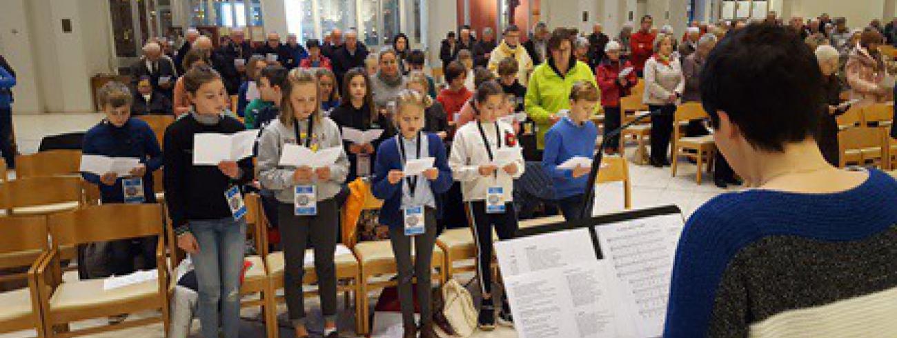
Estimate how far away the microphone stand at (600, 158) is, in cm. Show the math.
Opposite edges: (651, 110), (582, 218)
Physical span ~ 29.8 cm
Span in pixels = sqrt((651 - 582)**2 + (218 - 110)**2) = 128 px
Focal length ~ 690 px
Depth = focal length * physical span / span in pixels = 690 * 29.8 / 128 = 160.6 cm
